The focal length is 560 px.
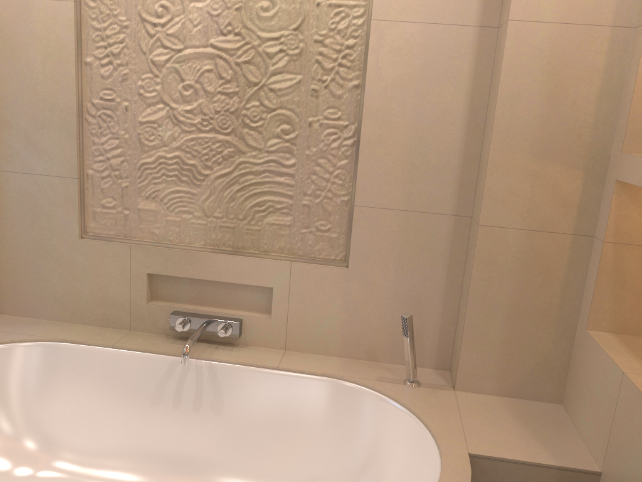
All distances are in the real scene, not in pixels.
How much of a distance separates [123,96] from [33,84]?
34 centimetres

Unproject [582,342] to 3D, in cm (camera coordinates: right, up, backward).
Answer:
(85, -33, -181)

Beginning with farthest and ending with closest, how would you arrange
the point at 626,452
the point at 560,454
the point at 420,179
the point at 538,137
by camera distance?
the point at 420,179, the point at 538,137, the point at 560,454, the point at 626,452

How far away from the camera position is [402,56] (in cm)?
190

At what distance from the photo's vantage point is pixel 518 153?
1775mm

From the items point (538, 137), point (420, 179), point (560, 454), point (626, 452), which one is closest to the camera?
point (626, 452)

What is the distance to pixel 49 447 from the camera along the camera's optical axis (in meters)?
2.06

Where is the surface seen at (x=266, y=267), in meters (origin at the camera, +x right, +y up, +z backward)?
(-0.21, -0.10, -2.12)

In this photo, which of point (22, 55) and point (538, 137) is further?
point (22, 55)

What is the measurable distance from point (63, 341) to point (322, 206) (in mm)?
1120

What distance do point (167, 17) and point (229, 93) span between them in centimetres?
34

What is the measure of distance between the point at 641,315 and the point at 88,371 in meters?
1.94

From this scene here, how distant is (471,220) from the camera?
199 centimetres

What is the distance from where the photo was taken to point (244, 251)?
7.02ft

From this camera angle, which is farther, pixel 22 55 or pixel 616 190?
pixel 22 55

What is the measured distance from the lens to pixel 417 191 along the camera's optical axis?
199 cm

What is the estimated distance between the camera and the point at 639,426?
1.38 metres

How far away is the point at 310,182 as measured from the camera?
2.06m

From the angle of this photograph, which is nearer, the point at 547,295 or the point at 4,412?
the point at 547,295

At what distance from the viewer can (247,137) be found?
6.74 ft

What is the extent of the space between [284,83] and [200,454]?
4.49ft

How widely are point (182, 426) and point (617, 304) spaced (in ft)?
5.08

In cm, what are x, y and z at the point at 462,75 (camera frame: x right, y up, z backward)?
(48, 56, -189)
